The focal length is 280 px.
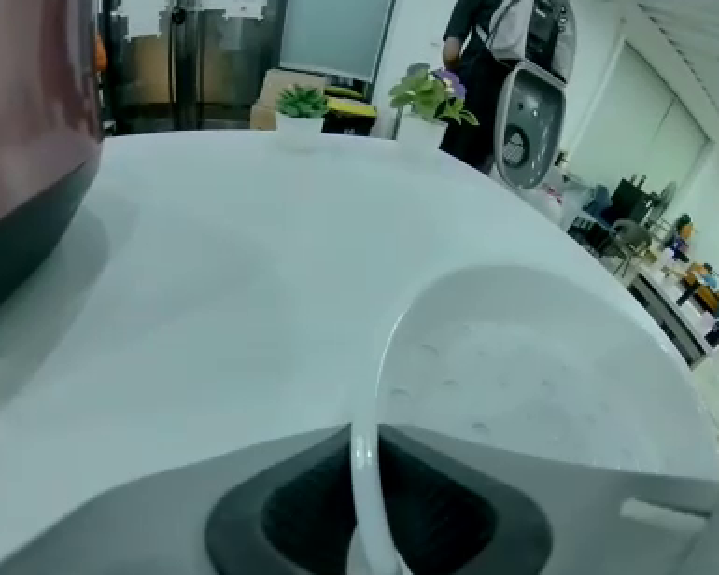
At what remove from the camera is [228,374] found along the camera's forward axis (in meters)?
0.130

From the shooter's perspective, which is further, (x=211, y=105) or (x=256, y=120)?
(x=211, y=105)

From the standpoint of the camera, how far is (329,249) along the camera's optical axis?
0.215 meters

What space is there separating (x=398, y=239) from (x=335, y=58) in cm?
282.1

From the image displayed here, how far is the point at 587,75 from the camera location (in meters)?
2.002

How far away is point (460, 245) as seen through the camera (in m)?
0.257

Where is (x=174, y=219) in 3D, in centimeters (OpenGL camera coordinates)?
(-15.4, 5.7, -20.9)

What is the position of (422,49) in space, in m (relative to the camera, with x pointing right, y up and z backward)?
(0.524, 2.000, -1.923)

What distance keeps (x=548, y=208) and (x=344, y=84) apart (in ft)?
7.136

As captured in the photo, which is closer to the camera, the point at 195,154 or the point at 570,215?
the point at 195,154

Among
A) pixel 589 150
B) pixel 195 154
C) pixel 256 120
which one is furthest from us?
pixel 589 150

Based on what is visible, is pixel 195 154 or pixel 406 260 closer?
pixel 406 260

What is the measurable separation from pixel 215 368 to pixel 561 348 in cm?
18.2

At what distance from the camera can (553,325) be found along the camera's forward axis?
13.2 cm

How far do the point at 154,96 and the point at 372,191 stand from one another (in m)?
3.146

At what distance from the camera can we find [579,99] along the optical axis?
2195 mm

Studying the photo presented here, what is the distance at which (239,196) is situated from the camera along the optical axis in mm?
248

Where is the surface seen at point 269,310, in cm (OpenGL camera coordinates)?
(-5.3, -1.4, -16.2)

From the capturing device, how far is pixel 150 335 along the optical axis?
13.4 centimetres

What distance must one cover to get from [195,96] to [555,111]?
112.83 inches

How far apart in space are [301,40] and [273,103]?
2.978 ft

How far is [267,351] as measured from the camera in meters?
0.143

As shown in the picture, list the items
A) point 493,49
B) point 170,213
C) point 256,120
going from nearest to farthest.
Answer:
point 170,213 → point 493,49 → point 256,120
